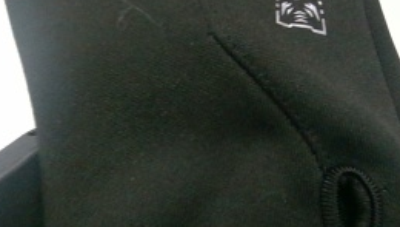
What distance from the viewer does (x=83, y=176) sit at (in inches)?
2.76

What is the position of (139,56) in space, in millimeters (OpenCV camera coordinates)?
(-13, -12, 75)

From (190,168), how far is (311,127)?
2.7 centimetres

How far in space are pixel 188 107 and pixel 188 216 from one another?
0.075 feet

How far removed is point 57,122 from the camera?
0.245 ft

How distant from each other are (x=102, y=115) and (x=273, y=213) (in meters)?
0.041

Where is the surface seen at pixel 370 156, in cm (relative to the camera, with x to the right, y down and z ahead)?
(3.6, 0.9, 6.8)

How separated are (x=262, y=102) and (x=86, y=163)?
0.127 ft

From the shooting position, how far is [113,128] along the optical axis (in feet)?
0.235

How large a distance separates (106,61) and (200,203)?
0.120 feet

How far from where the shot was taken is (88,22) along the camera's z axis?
80 millimetres

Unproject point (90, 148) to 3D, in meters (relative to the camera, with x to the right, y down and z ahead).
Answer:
(-0.023, 0.008, 0.071)

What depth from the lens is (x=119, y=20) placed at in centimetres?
7.9

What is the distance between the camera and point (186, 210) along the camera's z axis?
2.57 inches

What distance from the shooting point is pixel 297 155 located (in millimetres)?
68

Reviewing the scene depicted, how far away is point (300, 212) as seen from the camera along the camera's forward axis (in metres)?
0.063

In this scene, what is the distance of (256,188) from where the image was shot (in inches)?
2.60
